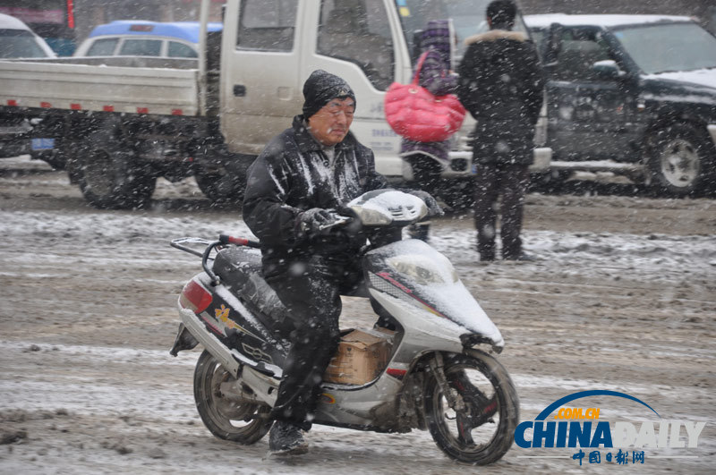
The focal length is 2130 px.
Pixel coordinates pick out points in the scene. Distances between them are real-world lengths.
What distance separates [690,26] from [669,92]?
253cm

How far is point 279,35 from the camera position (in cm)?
2419

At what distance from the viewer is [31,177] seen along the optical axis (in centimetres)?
3462

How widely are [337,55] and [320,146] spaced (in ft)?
47.0

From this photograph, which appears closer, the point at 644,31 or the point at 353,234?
the point at 353,234

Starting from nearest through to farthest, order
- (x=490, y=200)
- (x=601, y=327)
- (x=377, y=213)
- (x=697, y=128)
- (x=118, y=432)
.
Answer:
(x=377, y=213) < (x=118, y=432) < (x=601, y=327) < (x=490, y=200) < (x=697, y=128)

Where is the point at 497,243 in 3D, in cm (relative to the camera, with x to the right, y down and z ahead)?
(135, 6, 2059)

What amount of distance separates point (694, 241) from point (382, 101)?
4.08m

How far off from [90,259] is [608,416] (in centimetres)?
995

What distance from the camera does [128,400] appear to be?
1101 centimetres

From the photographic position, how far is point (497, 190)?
1866 centimetres

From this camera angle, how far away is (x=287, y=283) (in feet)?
29.6

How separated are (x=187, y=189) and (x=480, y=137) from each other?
13524 mm

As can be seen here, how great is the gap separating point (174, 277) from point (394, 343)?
9.13 meters

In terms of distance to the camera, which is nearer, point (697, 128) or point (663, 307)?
point (663, 307)

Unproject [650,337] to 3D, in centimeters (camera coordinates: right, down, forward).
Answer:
(189, 65, 1375)

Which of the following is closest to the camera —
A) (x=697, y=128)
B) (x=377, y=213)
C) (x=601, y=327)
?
(x=377, y=213)

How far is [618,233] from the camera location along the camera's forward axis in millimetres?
21922

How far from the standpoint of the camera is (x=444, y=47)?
18281 mm

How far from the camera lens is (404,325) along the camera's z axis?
8.54 meters

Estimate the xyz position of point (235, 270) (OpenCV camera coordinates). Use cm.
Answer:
(-55, 15, 960)

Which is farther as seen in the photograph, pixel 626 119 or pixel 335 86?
pixel 626 119

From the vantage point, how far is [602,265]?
18781 mm
